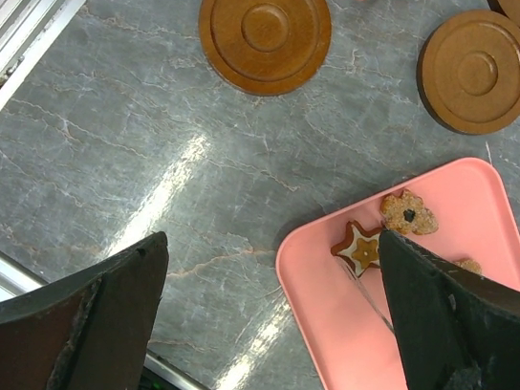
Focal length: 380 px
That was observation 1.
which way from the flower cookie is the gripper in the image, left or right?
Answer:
left
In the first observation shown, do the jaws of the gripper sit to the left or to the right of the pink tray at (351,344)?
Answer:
left
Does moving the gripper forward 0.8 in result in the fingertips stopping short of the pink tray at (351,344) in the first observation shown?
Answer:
Yes.
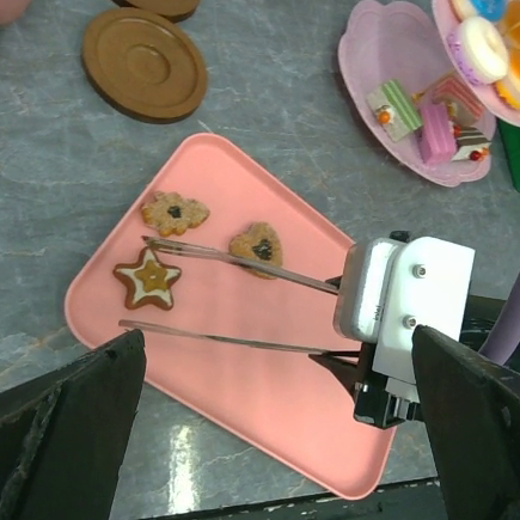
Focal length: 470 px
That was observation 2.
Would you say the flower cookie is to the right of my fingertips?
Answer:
No.
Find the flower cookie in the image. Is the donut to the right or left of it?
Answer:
right
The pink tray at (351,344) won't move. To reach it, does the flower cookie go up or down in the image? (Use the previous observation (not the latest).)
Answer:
down
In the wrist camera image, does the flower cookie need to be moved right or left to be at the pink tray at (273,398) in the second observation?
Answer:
right
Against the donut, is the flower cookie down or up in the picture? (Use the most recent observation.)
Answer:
down
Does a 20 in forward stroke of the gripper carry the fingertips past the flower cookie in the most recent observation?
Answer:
Yes.
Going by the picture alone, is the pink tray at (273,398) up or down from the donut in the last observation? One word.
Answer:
down
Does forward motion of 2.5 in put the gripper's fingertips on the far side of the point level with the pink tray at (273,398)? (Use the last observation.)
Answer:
No.
